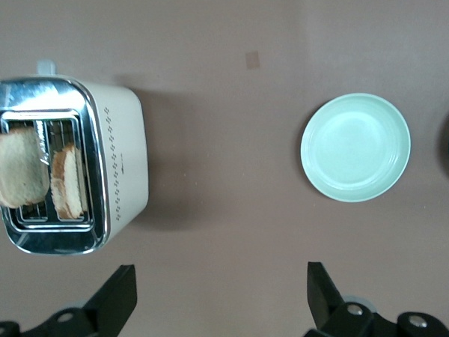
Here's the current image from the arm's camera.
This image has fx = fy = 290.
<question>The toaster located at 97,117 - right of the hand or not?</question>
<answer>no</answer>
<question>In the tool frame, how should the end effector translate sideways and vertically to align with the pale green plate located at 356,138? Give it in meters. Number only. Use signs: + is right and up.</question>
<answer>+0.223, +0.069</answer>
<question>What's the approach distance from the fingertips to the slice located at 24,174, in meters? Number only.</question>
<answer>0.219</answer>
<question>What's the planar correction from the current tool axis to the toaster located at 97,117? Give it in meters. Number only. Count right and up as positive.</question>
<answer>-0.181, +0.099</answer>
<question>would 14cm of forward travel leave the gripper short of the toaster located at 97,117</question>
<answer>yes</answer>
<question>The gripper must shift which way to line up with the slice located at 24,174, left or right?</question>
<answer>left</answer>
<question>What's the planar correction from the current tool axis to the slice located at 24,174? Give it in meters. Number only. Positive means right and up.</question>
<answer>-0.278, +0.025</answer>
